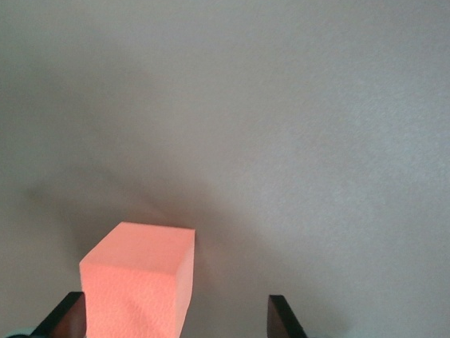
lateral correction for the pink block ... left
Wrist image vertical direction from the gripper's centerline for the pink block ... up
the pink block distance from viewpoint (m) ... 0.181
